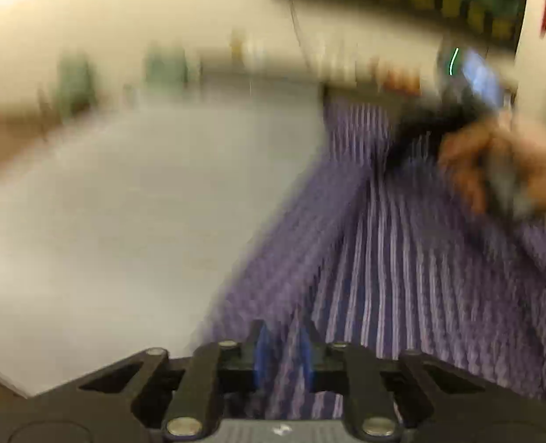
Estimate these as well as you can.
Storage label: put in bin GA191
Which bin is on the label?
Bin GA191
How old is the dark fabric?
I can't tell its age from a photo.
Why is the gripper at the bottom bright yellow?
The gripper at the bottom isn't yellow; it's black.
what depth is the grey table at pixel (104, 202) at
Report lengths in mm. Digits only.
392
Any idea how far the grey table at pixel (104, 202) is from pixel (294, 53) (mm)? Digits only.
1669
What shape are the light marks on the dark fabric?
Long, thin lines
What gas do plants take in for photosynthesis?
Plants take in carbon dioxide for photosynthesis.
